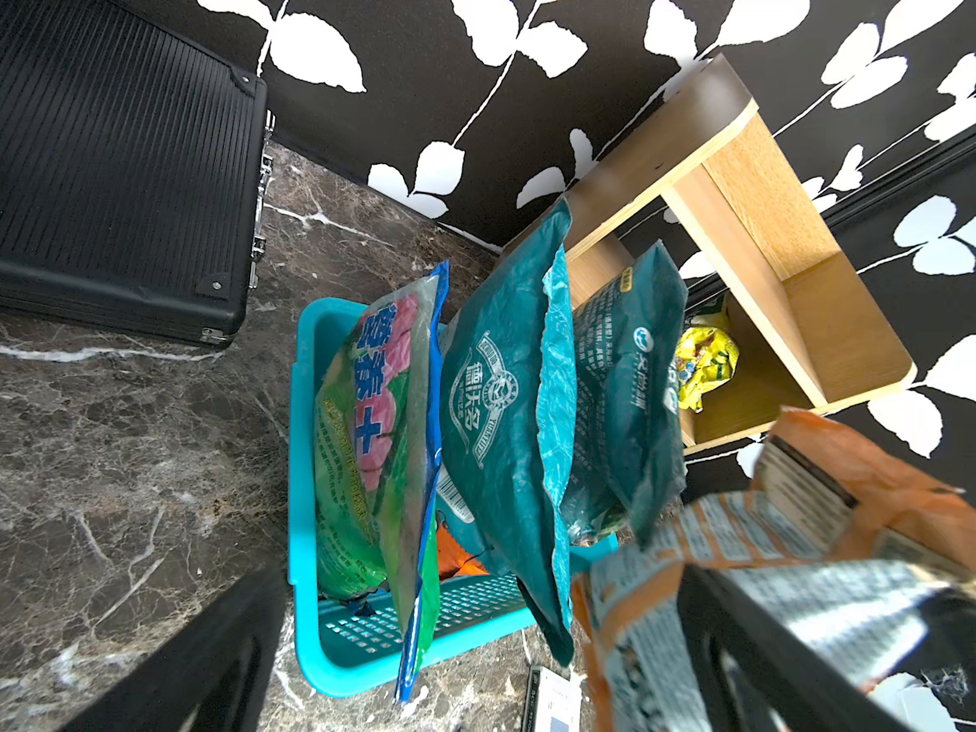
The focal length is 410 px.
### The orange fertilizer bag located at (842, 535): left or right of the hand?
The orange fertilizer bag? right.

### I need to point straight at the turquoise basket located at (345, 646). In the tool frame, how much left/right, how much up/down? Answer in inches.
Move 3.6 inches left and 7.7 inches down.

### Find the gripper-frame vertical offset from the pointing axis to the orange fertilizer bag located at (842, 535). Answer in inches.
Move 2.7 inches down.

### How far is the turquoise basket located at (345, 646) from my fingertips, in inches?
Looks like 9.4 inches.

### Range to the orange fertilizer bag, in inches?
I'd say 7.5 inches.

